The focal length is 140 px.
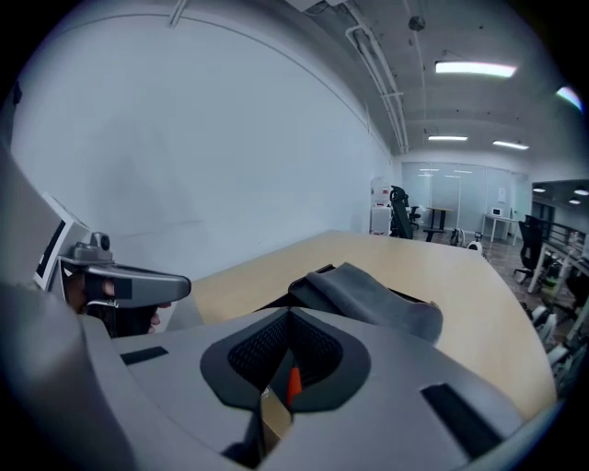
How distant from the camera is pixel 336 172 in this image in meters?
1.132

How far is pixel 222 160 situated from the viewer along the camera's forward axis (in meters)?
0.493

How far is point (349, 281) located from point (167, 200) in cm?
60.3

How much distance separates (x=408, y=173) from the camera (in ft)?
11.446

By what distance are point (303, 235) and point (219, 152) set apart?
25.63 inches

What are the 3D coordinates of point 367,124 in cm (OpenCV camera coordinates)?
(117.9, -180.2, 174.2)

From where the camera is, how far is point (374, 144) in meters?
1.994

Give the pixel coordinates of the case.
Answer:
(369, 299)

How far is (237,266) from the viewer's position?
58.0 centimetres

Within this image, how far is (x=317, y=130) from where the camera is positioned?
0.900m

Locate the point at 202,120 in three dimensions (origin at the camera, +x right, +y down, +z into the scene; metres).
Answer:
(-0.370, -0.458, 0.397)

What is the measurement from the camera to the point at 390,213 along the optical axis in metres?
1.855

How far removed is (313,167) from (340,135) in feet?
2.096

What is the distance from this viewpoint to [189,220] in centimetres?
43.9

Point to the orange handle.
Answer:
[294, 385]

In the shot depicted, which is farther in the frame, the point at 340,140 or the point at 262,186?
the point at 340,140

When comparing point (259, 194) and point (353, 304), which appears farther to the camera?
point (259, 194)

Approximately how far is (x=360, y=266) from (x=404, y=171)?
4996 millimetres

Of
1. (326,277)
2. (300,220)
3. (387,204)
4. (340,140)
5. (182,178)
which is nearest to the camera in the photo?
(326,277)
